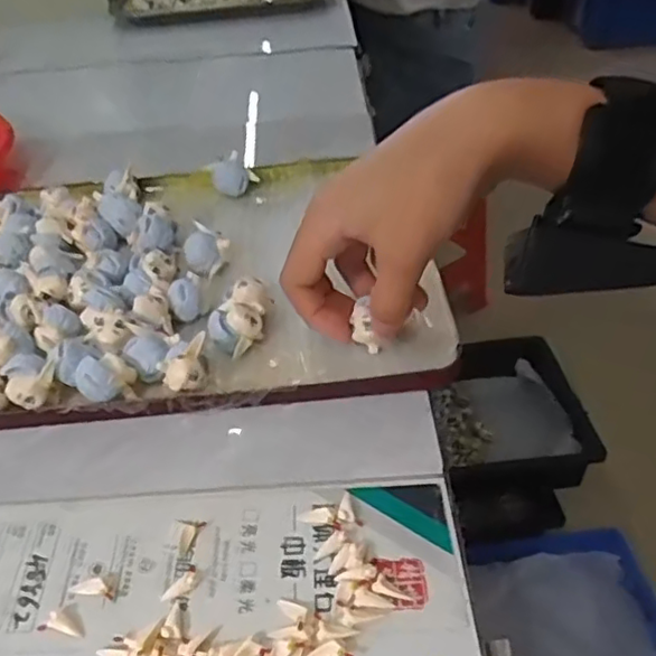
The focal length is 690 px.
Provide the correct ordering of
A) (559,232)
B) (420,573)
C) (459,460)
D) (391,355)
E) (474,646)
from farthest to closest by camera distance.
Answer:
1. (459,460)
2. (391,355)
3. (559,232)
4. (420,573)
5. (474,646)

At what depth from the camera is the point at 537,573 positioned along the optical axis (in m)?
1.035

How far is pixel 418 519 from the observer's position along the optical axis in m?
0.289

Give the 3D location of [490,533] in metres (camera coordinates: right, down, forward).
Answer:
(0.265, 0.338, 1.088)

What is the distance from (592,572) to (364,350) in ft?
2.815

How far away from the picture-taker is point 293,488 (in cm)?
30.3

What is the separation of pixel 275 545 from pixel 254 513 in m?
0.020

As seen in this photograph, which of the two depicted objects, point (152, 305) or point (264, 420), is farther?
point (152, 305)

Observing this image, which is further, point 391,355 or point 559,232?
point 391,355

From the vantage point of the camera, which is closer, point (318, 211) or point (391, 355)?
point (318, 211)

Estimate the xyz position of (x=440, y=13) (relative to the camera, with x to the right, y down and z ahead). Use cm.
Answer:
(18.3, -49.9, 121.2)

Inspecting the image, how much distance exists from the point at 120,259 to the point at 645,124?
283 mm

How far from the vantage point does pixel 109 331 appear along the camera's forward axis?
35.7cm

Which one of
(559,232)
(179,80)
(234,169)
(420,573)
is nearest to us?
(420,573)

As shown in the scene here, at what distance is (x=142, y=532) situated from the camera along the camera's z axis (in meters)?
0.289

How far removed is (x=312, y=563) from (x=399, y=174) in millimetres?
170

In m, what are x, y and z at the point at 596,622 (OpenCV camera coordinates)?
(0.396, 0.439, 0.973)

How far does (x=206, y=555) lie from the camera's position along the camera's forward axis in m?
0.279

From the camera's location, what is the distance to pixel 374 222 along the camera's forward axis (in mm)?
313

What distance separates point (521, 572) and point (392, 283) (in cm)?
86.3

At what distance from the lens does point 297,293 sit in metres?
0.353

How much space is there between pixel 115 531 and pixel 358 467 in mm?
112

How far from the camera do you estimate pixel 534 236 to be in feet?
1.051
